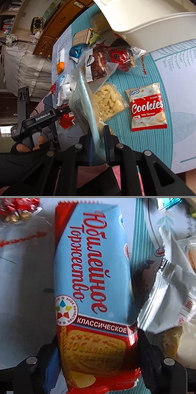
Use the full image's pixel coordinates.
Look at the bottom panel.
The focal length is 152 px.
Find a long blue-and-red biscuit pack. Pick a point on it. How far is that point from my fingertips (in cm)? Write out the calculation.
Where the fingertips would meet: at (98, 333), depth: about 13.1 cm
Long blue-and-red biscuit pack: at (92, 265), depth: about 10.3 cm
Forward = object depth - fingertip depth = 10.3 - 13.1 = -2.8 cm
Right of the fingertips: about -0.4 cm
Down from the fingertips: about -5.5 cm
Total distance = sqrt(forward^2 + right^2 + down^2) = sqrt((-2.8)^2 + (-0.4)^2 + (-5.5)^2) = 6.2 cm
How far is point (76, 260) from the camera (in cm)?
10.3
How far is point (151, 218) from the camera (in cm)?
16.6
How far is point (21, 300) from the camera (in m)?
0.137
